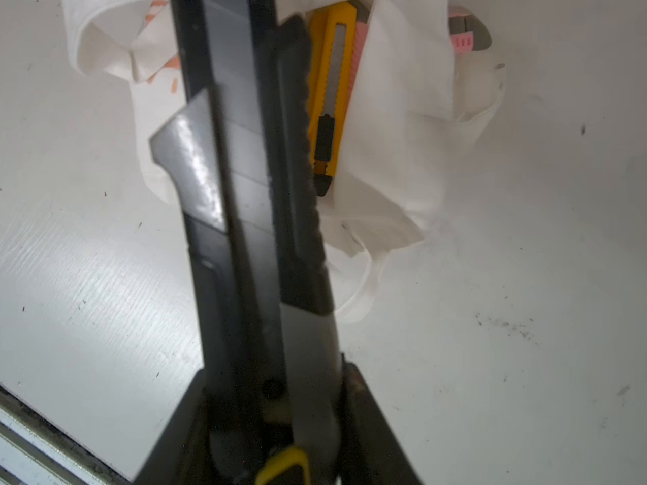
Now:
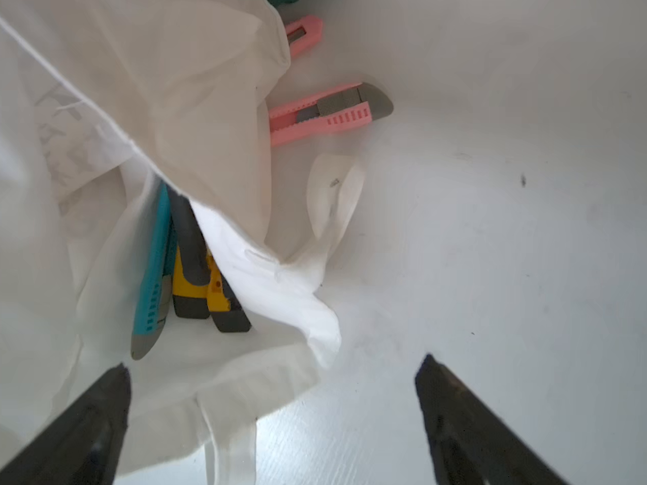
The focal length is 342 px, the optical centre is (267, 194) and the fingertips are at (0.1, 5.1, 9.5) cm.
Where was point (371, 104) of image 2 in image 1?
[475, 36]
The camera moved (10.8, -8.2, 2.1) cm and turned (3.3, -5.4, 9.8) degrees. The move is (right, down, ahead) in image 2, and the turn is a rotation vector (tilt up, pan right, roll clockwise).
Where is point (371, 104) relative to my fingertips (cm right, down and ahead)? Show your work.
In image 1: (475, 36)
Lens distortion: small
With the camera's turn undone = (475, 36) rotated by (-3.3, 5.4, -9.8) degrees = (485, 14)
Disparity in x = 485 - 371 = 114 px
Pixels from centre = 485 - 267 = 218 px
Depth = (focal length * move right - pixels from centre * move ahead) / disparity = (342 * 10.8 - 218 * 2.1) / 114 = (3693.6 - 457.8) / 114 = 3235.8 / 114 = 28.4 cm
Right of the camera ~ 8.6 cm
Down from the camera ~ -6.9 cm
Offset = (right, down, depth) - fingertips = (8.6, -6.9, 28.4) - (0.1, 5.1, 9.5) = (8.5, -12.0, 18.9) cm
If I closed now, would that point be between the fingertips? no
